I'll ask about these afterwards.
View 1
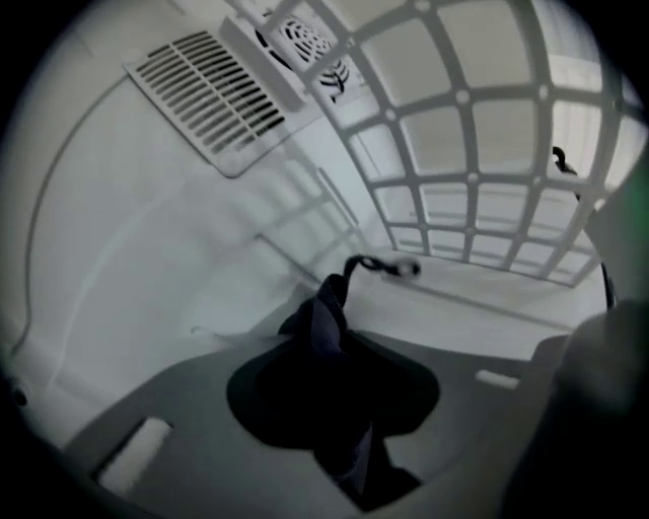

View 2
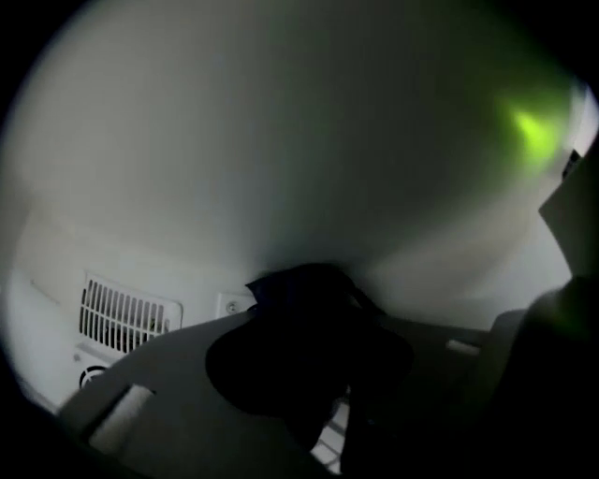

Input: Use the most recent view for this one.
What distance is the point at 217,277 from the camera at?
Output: ~0.087m.
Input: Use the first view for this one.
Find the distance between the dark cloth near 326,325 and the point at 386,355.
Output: ~0.042m.
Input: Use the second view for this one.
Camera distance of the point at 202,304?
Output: ~0.085m.
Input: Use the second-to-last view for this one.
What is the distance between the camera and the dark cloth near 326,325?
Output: ~0.095m.
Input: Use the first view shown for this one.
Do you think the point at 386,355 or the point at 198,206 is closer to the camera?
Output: The point at 198,206.
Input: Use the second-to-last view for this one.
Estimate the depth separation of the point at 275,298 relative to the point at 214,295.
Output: ~0.023m.
